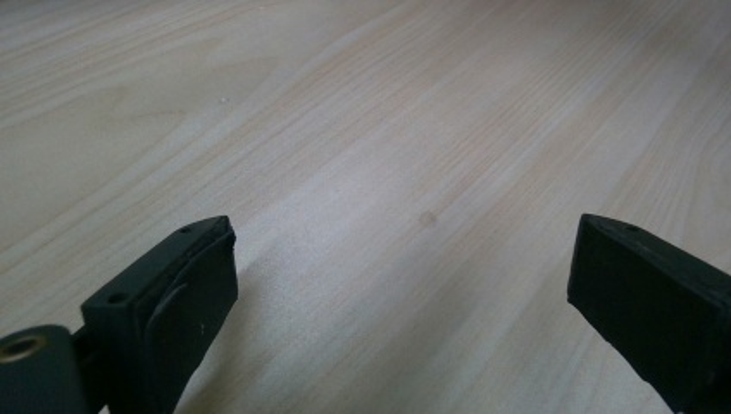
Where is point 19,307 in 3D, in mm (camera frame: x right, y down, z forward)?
(-94, 27, 101)

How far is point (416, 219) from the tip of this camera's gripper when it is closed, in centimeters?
1.8

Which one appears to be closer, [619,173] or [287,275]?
[287,275]

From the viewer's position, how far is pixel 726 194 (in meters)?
0.158

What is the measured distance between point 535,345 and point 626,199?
75 mm

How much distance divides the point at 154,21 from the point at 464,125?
0.129 m

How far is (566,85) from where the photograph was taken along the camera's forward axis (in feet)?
0.554

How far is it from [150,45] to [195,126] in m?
0.041

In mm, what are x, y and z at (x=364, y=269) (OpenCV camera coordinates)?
(0, 20, 120)

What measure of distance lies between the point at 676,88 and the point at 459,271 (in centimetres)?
15.5

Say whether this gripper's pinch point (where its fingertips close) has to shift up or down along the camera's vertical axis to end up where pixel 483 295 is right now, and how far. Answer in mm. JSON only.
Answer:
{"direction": "down", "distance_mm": 22}

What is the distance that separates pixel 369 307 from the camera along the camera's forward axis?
115 millimetres

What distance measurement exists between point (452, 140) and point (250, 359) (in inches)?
4.08

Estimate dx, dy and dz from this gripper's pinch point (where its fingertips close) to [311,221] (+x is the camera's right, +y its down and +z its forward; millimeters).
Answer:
(-28, -3, 10)

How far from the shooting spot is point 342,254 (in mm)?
121

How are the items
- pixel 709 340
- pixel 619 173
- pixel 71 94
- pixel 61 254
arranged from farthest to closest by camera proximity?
pixel 619 173 → pixel 71 94 → pixel 61 254 → pixel 709 340

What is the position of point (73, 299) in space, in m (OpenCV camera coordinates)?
(-0.081, 0.026, 0.103)

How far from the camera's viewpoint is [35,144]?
4.69 inches

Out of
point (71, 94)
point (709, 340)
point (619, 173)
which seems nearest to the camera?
point (709, 340)

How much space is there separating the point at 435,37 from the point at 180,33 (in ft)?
0.350

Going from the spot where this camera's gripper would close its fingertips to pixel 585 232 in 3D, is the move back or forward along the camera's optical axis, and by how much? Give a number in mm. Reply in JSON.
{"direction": "back", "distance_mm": 26}

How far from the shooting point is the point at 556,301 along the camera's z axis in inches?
4.95

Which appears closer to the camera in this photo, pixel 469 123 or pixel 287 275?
pixel 287 275

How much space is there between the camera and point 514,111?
0.157 metres

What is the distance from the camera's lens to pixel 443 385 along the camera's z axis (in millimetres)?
109

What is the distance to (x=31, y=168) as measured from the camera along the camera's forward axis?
4.57 inches

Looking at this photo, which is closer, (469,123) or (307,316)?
(307,316)
